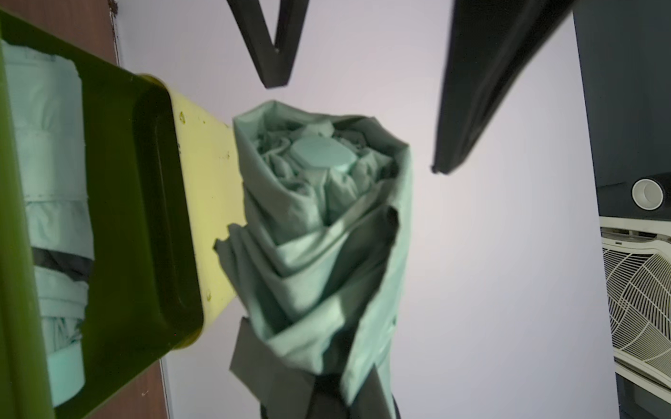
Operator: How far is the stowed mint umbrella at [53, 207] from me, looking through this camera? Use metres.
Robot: Its depth is about 0.160 m.
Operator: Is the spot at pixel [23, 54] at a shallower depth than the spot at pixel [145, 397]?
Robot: yes
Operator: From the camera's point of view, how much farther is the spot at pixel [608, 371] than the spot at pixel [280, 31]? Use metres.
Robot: 0.586 m more distance.
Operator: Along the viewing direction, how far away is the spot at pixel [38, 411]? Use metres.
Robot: The spot at pixel [38, 411] sits about 0.152 m away.
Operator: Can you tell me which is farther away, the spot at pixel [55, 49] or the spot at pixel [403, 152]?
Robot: The spot at pixel [55, 49] lies farther out.
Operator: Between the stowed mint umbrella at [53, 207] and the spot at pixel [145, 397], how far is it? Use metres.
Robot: Straight line: 0.564 m.
